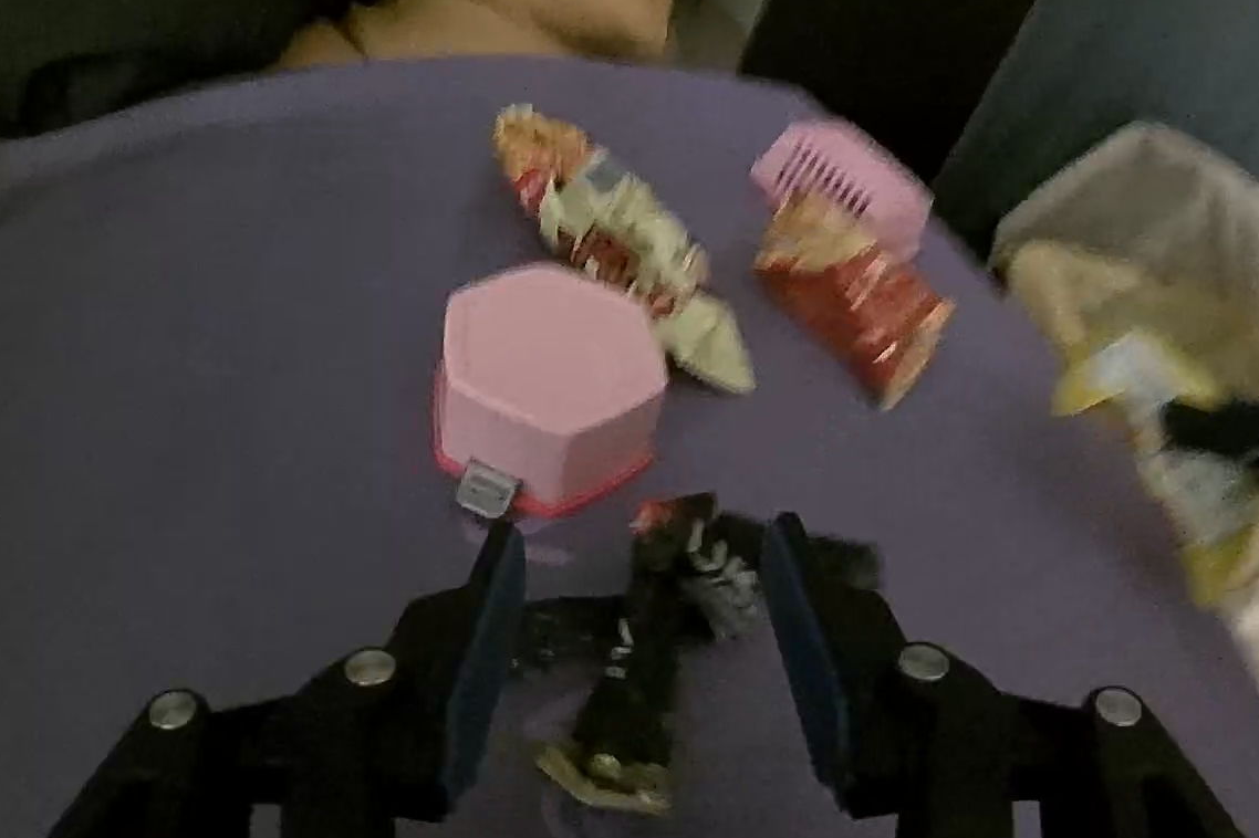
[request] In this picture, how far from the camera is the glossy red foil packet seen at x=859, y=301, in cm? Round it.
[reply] Looks like 24 cm.
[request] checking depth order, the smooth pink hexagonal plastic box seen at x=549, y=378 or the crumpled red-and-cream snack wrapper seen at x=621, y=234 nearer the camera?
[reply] That's the smooth pink hexagonal plastic box.
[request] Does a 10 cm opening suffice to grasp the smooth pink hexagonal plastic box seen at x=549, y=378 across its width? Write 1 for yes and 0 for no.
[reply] 1
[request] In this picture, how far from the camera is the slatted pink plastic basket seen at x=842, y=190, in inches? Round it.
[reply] The camera is 12 in from the slatted pink plastic basket seen at x=842, y=190.
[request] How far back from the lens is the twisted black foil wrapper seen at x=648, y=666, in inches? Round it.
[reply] Close to 5 in.
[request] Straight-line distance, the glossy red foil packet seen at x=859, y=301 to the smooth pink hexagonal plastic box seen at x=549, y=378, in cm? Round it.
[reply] The distance is about 13 cm.
